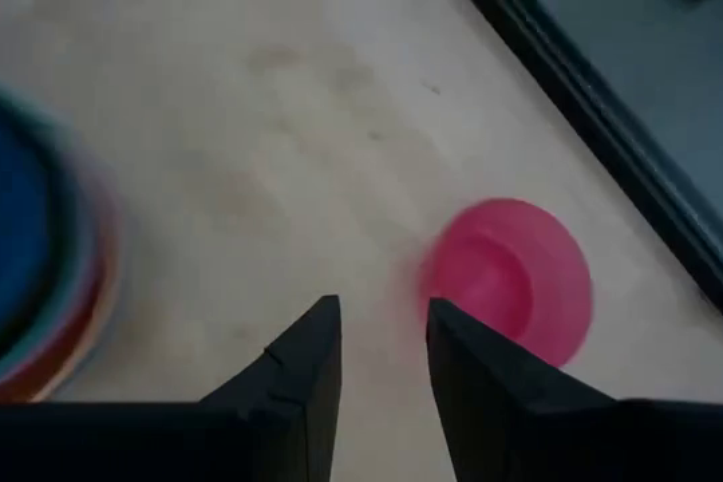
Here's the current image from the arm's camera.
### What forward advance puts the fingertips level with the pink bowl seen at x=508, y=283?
Around 8.2 inches forward.

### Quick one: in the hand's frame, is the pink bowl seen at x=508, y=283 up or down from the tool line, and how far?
Shift 3.6 inches down.

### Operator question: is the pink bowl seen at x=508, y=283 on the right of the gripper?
yep

